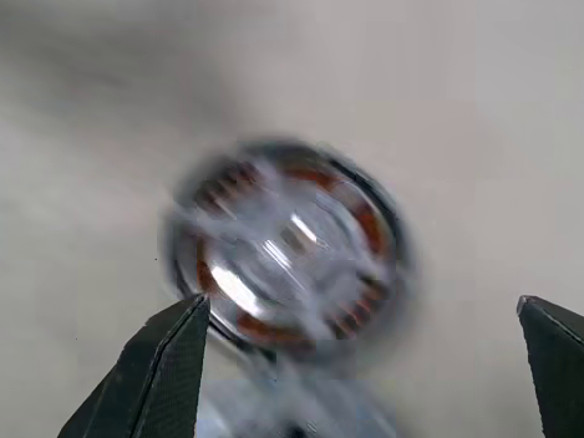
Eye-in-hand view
[INFO] depth at point x=336, y=371: 13.3 centimeters.
[INFO] viewer distance to point x=397, y=354: 13.4 centimeters.
[INFO] estimated depth of point x=324, y=219: 15.4 centimeters.
[INFO] foreground pick, point x=311, y=207 vs point x=375, y=398: Point x=375, y=398.
[INFO] point x=127, y=347 distance from viewpoint: 8.1 centimeters.
[INFO] camera depth of point x=253, y=298: 14.4 centimeters.
[INFO] point x=324, y=219 / point x=397, y=354 distance: 4.7 centimeters.
